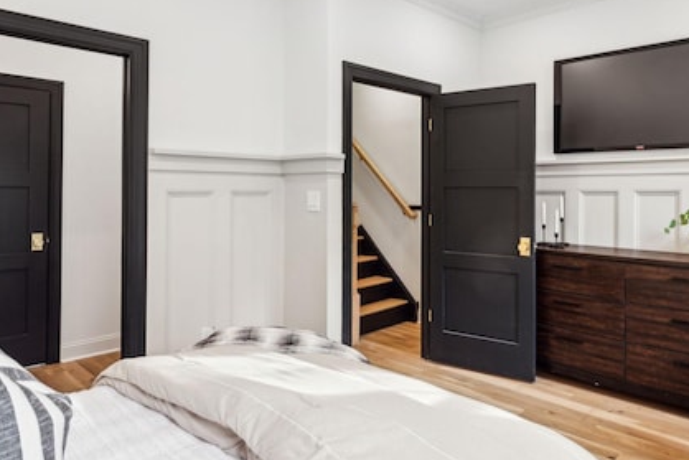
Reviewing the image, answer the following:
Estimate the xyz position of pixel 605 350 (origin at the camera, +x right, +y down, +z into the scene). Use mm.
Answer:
(1622, 745, 3011)

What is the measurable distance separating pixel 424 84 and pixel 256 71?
3.94 ft

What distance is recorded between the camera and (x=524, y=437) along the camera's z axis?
1108 millimetres

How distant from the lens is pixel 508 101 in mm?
3260

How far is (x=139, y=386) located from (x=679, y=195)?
10.6 feet

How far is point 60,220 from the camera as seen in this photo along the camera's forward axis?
3.94 meters

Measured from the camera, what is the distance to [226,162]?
3262 millimetres

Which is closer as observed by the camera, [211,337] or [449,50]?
[211,337]

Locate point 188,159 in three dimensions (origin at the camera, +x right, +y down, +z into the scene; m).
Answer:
(-0.89, -0.42, 3.10)

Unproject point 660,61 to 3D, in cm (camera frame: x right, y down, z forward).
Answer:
(209, -111, 310)

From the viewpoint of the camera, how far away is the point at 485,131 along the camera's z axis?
11.2 ft

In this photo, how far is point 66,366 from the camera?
154 inches

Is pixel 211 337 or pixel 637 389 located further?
pixel 637 389

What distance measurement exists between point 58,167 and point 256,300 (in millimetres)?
1775

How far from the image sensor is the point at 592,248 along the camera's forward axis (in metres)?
3.37

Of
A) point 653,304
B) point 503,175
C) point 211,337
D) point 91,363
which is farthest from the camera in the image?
point 91,363

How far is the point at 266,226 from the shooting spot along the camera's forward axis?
3.49 metres

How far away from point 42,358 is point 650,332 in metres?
4.06

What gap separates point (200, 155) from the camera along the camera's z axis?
10.2 feet

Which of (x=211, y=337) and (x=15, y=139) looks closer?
(x=211, y=337)

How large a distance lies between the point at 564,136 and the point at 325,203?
1.88 m

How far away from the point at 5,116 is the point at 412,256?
3347 millimetres

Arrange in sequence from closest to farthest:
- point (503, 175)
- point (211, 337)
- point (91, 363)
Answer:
1. point (211, 337)
2. point (503, 175)
3. point (91, 363)
